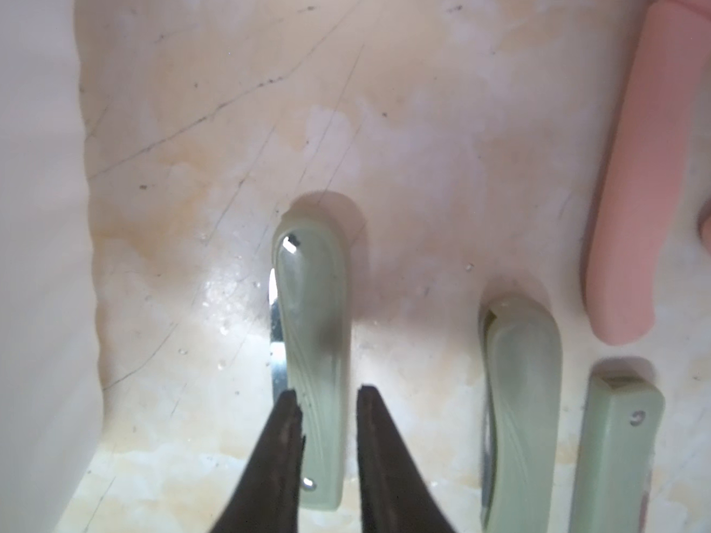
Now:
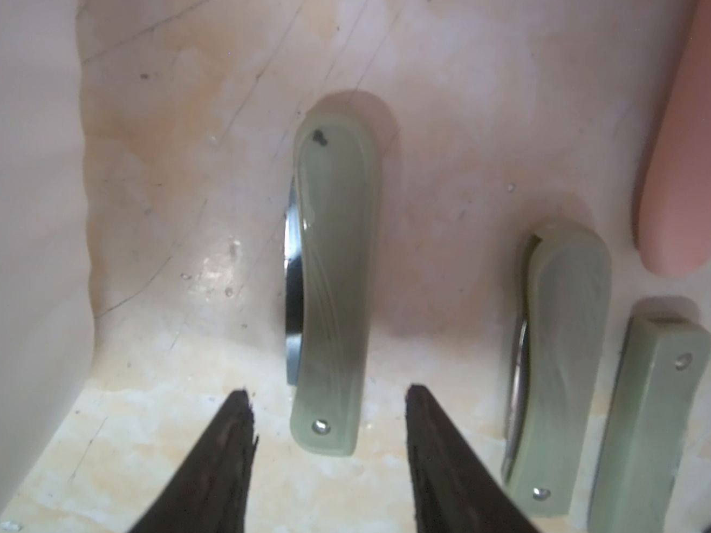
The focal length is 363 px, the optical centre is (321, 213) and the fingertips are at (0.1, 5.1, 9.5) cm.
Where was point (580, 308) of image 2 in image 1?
[534, 376]
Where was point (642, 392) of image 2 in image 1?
[601, 445]
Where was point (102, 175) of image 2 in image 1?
[109, 268]
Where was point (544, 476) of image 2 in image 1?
[517, 523]
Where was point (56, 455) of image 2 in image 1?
[71, 511]
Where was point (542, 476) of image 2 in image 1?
[516, 523]
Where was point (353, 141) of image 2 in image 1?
[322, 242]
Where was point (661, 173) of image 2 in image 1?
[600, 255]
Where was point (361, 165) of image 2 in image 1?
[330, 261]
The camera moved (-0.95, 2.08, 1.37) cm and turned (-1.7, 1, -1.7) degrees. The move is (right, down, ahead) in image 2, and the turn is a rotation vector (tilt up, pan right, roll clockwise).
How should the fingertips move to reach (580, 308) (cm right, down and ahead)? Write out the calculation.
In image 1: (534, 376)
Lens distortion: small
Corrected for the turn = (534, 376) rotated by (1.7, -1, 1.7) degrees = (518, 368)
Shift in x = 518 - 580 = -62 px
Pixels from centre = 518 - 321 = 197 px
Depth = (focal length × move right - pixels from centre × move ahead) / shift = (363 × (-0.95) - 197 × 1.37) / (-62) = (-344.85 - 269.89) / (-62) = -614.74 / (-62) = 9.9 cm
Right of the camera ≈ 7.1 cm
Down from the camera ≈ 2.4 cm
From the fingertips = (right, down, depth) - fingertips = (7.1, 2.4, 9.9) - (0.1, 5.1, 9.5) = (7.0, -2.7, 0.4) cm
Between the fingers? no
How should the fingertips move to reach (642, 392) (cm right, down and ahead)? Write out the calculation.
In image 1: (601, 445)
Lens distortion: small
Corrected for the turn = (601, 445) rotated by (1.7, -1, 1.7) degrees = (579, 435)
Shift in x = 579 - 642 = -63 px
Pixels from centre = 579 - 321 = 258 px
Depth = (focal length × move right - pixels from centre × move ahead) / shift = (363 × (-0.95) - 258 × 1.37) / (-63) = (-344.85 - 353.46) / (-63) = -698.31 / (-63) = 11.1 cm
Right of the camera ≈ 9.8 cm
Down from the camera ≈ 5.1 cm
From the fingertips = (right, down, depth) - fingertips = (9.8, 5.1, 11.1) - (0.1, 5.1, 9.5) = (9.7, 0.0, 1.6) cm
Between the fingers? no
